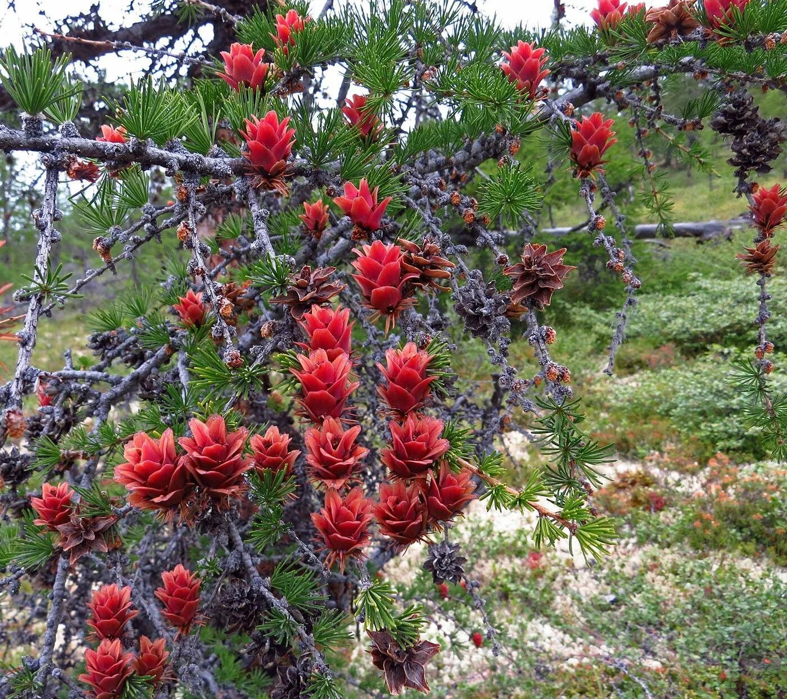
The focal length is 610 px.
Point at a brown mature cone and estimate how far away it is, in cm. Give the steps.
Pixel: (309, 290)
Endpoints: (271, 303), (335, 271)
Span in pixels = sqrt((335 - 271)^2 + (303 - 271)^2) = 72 px
Real span ≈ 2.5 cm
Distance from the camera = focal length * real span / span in pixels = 610 * 2.5 / 72 = 21.2 cm
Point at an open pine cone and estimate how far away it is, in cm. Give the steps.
Pixel: (537, 275)
Endpoints: (511, 299), (565, 248)
Span in pixels = sqrt((565 - 511)^2 + (299 - 248)^2) = 74 px
Real span ≈ 2.7 cm
Distance from the camera = focal length * real span / span in pixels = 610 * 2.7 / 74 = 22.3 cm
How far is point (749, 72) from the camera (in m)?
0.287
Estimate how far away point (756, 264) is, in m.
0.294
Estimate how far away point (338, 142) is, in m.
0.254
